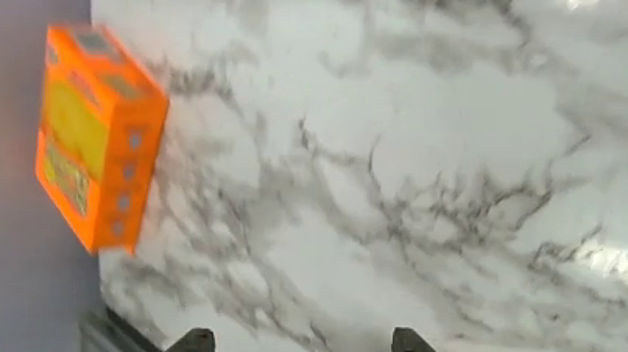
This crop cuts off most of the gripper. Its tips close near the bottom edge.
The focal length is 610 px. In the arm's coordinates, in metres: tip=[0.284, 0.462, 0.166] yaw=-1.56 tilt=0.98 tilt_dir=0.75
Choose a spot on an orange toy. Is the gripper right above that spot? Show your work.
Orange toy: at (102, 105)
Going straight down, the gripper lands at: (563, 252)
Offset right in the image ≈ -0.296 m
Offset up in the image ≈ 0.068 m
Image right, in the arm's axes = (cos(yaw), sin(yaw)) = (cos(-1.56), sin(-1.56)) = (0.011, -1.000)
Image up, in the arm's axes = (-sin(yaw), cos(yaw)) = (1.000, 0.011)
Move = offset right × image right + offset up × image up = -0.296 × (0.011, -1.000) + 0.068 × (1.000, 0.011) = (0.065, 0.297) m
Target = tip + move = (0.284, 0.462) + (0.065, 0.297) = (0.349, 0.759) m
Length of the move = √(0.065² + 0.297²) = 0.304 m
Lined up (within 0.02 m)? 0.304 ≥ 0.02, so no
